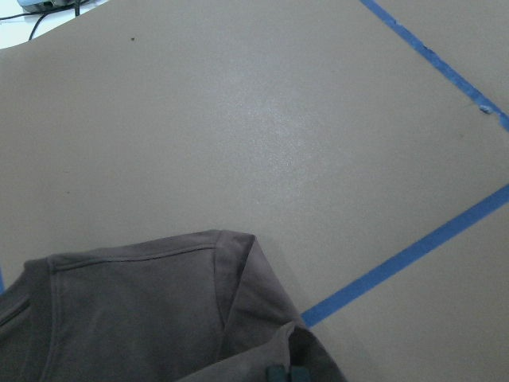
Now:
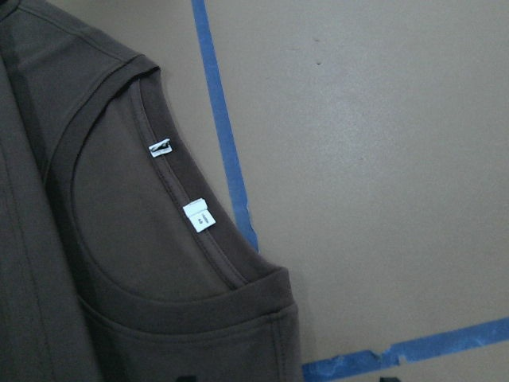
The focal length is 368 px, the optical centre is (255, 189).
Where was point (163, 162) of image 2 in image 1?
out of view
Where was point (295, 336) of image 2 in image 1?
out of view
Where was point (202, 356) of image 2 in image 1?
out of view
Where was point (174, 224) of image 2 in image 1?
out of view
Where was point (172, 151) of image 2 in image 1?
out of view
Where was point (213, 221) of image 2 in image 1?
out of view
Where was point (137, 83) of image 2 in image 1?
out of view
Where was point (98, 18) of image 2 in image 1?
out of view
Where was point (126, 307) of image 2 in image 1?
out of view
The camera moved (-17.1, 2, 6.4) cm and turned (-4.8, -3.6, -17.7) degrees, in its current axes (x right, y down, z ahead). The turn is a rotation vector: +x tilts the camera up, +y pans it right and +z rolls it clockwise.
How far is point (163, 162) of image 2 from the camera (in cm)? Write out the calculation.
In image 1: out of view, so can't triangulate
Depth ≈ 23.6 cm
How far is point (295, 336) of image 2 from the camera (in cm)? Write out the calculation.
In image 1: out of view, so can't triangulate
Depth ≈ 18.8 cm
